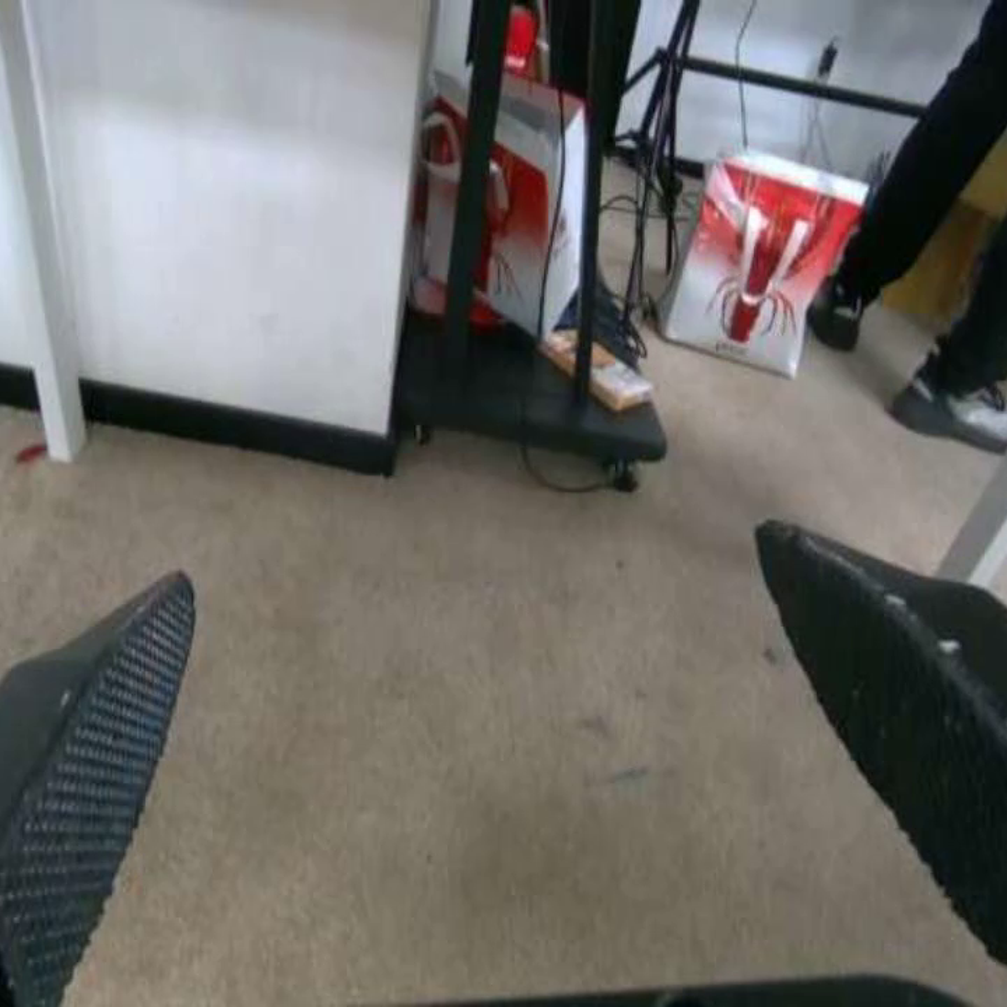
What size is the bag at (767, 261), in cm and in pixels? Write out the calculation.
Real span ~ 26.1 cm
Edges: (691, 238), (823, 279)
Span in the image = sqrt((823 - 691)**2 + (279 - 238)**2) = 138 px
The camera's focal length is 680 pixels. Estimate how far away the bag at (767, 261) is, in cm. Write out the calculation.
Distance = focal length * real span / span in the image = 680 * 26.1 / 138 = 128.6 cm
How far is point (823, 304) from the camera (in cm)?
163.9
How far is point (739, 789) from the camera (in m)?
0.69
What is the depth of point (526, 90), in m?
0.98
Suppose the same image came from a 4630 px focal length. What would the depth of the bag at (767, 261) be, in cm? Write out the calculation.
Distance = focal length * real span / span in the image = 4630 * 26.1 / 138 = 875.7 cm
